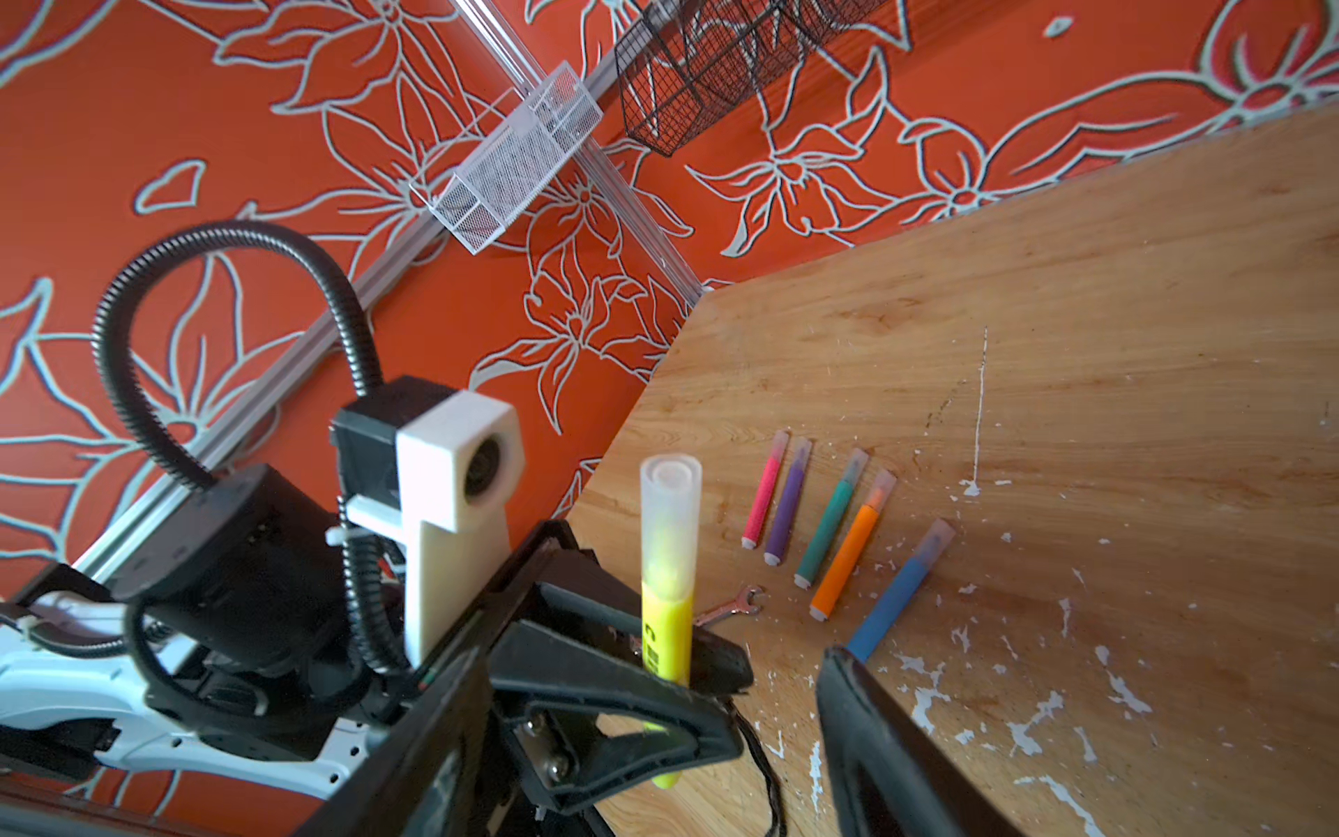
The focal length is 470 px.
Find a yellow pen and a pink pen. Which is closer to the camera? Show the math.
Yellow pen: pixel (671, 475), depth ≈ 11.3 cm
Pink pen: pixel (783, 437), depth ≈ 53.5 cm
Compare the depths: 11.3 < 53.5
Answer: yellow pen
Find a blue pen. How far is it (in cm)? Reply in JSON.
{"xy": [941, 533], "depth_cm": 35.2}
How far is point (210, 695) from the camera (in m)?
0.202
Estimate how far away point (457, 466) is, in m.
0.129
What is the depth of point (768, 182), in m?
0.724
